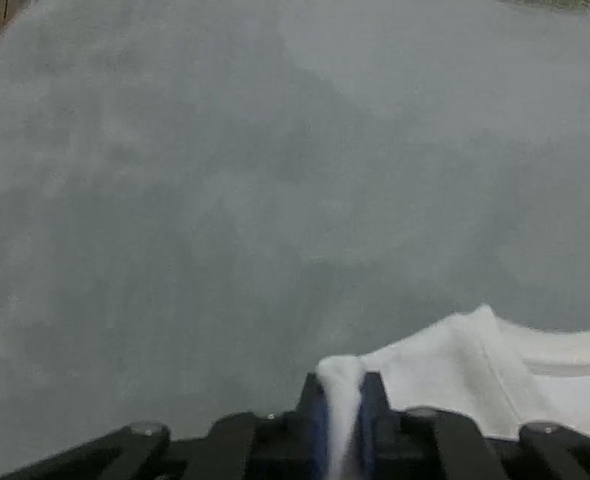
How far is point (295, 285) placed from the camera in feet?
0.833

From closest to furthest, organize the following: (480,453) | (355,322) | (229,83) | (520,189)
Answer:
(480,453) → (355,322) → (520,189) → (229,83)

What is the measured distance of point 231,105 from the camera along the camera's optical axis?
423mm

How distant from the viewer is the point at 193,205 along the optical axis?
0.297 meters

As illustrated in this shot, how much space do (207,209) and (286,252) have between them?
5.2 cm

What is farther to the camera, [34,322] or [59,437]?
[34,322]

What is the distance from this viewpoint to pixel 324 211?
31.1 cm

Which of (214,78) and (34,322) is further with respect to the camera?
(214,78)

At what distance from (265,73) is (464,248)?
10.96 inches

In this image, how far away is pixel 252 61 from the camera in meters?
0.517

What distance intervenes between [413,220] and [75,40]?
42.2 centimetres

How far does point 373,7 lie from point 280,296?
681 mm

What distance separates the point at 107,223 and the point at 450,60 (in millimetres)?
482

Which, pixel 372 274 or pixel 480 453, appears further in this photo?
pixel 372 274

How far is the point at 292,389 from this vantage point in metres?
0.202

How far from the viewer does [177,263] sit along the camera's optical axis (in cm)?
25.4

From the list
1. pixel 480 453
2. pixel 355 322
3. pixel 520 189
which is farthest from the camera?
pixel 520 189

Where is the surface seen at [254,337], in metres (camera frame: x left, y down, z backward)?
(0.017, 0.039, -0.222)

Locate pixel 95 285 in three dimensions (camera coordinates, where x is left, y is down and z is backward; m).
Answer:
(0.088, 0.019, -0.233)

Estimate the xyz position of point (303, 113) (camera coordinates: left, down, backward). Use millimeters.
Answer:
(-6, -98, -427)

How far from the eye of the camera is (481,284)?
271 millimetres

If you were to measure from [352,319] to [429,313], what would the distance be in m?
0.038

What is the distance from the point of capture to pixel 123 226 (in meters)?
0.271
